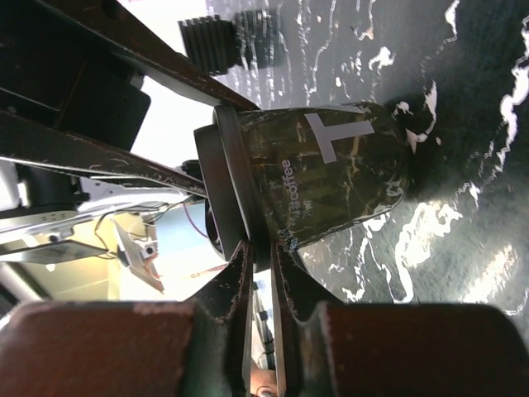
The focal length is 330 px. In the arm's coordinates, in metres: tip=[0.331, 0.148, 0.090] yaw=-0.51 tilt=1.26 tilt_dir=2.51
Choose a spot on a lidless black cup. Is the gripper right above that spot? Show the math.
Lidless black cup: pixel (315, 171)
Going straight down, the gripper lands at: (330, 226)
Offset right in the image ≈ -0.010 m
Offset up in the image ≈ 0.028 m
Image right, in the arm's axes = (cos(yaw), sin(yaw)) = (cos(-0.51), sin(-0.51)) = (0.873, -0.488)
Image up, in the arm's axes = (-sin(yaw), cos(yaw)) = (0.488, 0.873)
Move = offset right * image right + offset up * image up = -0.010 * (0.873, -0.488) + 0.028 * (0.488, 0.873) = (0.005, 0.029) m
Target = tip + move = (0.331, 0.148) + (0.005, 0.029) = (0.336, 0.177) m
Length of the move = sqrt(0.005^2 + 0.029^2) = 0.029 m
Lined up (within 0.02 m)? 0.029 >= 0.02, so no
